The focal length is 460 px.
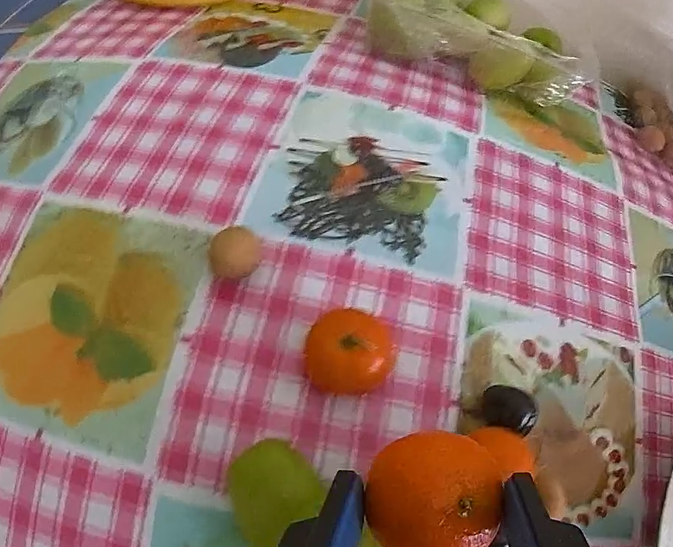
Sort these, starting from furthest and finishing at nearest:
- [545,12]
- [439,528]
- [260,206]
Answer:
[545,12] > [260,206] > [439,528]

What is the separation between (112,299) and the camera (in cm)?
20.5

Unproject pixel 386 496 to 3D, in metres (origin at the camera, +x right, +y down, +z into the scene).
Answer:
(0.011, 0.056, 0.105)

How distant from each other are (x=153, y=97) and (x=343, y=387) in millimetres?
232

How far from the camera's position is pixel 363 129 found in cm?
28.3

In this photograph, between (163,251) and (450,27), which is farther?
(450,27)

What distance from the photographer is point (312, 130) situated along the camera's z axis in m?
0.276

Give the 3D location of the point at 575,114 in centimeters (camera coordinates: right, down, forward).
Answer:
(20.3, -15.3, 35.3)

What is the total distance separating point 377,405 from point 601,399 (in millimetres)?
129

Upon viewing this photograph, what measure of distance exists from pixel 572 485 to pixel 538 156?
0.226 meters

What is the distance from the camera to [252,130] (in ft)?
0.884

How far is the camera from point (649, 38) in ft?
1.160

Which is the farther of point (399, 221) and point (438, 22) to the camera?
point (438, 22)

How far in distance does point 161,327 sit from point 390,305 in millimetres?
111

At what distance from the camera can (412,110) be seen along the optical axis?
0.980 feet

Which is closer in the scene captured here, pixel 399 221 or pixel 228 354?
pixel 228 354

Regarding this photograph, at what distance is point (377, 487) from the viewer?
108 millimetres

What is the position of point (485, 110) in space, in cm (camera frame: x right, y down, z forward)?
(10.4, -12.6, 31.5)

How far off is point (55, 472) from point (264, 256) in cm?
14.4

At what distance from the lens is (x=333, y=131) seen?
0.913ft

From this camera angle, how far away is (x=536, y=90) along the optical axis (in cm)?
30.7

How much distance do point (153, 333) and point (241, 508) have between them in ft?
0.308

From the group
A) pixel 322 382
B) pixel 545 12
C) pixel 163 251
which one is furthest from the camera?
pixel 545 12
